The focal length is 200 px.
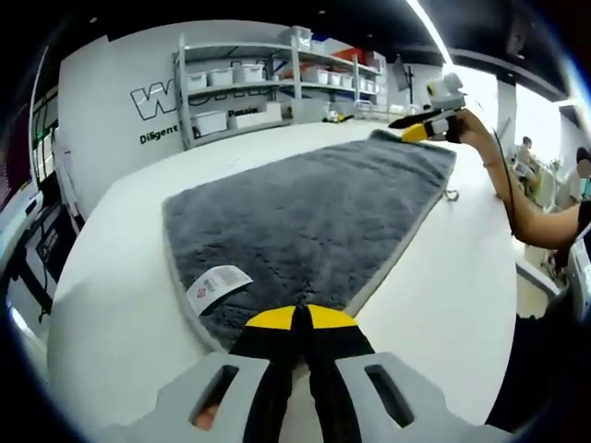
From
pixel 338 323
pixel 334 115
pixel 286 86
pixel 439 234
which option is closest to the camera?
pixel 338 323

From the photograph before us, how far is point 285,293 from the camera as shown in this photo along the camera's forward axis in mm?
131

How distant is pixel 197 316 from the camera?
11.1cm

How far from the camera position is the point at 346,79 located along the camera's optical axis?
9.295 ft

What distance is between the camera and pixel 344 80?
282.0cm

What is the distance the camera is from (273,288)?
134mm

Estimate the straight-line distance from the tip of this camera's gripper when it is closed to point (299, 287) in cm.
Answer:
1.0

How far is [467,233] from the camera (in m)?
0.171

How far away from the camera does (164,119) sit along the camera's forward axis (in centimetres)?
179.7

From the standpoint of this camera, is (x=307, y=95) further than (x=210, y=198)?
Yes

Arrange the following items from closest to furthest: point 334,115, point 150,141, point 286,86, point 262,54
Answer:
point 334,115
point 150,141
point 262,54
point 286,86

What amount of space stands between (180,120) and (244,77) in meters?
0.981

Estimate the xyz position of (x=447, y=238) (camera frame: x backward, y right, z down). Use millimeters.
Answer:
(-169, 161, 19)

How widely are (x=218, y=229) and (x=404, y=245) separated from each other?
0.190 metres

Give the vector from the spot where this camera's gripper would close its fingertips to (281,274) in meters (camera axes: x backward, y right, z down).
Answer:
(-0.020, -0.011, -0.010)

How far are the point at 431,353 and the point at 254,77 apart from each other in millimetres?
2589

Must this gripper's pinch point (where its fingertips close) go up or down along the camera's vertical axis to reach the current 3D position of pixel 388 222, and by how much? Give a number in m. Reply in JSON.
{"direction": "up", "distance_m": 0.048}

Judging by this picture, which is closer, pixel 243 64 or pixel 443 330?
pixel 443 330

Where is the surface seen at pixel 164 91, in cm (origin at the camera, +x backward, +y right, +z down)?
(-161.7, -169.7, -162.4)

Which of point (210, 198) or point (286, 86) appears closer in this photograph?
point (210, 198)

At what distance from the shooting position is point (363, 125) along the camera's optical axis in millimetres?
1110

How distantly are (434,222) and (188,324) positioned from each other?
26.5 centimetres

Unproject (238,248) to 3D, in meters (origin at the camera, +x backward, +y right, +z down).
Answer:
(-0.171, -0.055, 0.025)

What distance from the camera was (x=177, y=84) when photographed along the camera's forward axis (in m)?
1.645

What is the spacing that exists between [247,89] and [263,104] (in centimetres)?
39.1

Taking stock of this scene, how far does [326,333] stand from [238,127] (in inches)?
98.74

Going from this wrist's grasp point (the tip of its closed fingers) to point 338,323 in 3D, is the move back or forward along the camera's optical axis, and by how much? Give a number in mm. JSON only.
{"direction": "back", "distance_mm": 37}
